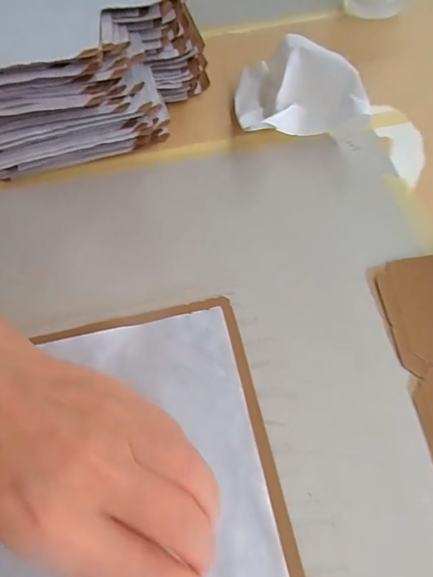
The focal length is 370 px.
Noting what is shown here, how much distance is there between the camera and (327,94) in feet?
0.968

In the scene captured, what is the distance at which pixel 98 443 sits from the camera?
0.161 metres

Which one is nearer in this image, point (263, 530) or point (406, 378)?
point (263, 530)

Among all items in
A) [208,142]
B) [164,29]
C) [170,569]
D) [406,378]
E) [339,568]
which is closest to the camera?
[170,569]

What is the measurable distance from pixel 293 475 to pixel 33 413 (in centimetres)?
15.2

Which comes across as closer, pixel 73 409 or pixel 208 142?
pixel 73 409

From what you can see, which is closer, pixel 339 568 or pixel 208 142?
pixel 339 568

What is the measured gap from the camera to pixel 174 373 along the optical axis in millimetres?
250

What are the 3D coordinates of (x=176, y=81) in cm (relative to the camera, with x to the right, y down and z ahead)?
(-3.6, -18.6, 31.6)

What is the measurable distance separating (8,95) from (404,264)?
31.0cm

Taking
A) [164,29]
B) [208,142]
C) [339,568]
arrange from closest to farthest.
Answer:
[339,568]
[164,29]
[208,142]

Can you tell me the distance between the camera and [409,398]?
237 millimetres

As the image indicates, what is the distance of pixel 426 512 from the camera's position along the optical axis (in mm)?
214

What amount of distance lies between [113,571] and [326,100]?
0.335 m

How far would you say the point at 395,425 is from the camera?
233 mm

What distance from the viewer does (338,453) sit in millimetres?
231

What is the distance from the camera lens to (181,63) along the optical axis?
0.308 metres

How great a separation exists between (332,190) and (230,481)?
228 millimetres

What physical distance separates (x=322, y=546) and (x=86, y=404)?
6.09 inches

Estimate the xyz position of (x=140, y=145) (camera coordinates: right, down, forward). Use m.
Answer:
(-0.066, -0.126, 0.314)

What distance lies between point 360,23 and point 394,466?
0.429 meters

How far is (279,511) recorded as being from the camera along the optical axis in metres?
0.221

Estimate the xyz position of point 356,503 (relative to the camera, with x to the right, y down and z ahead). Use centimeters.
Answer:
(8.1, 12.4, 22.0)
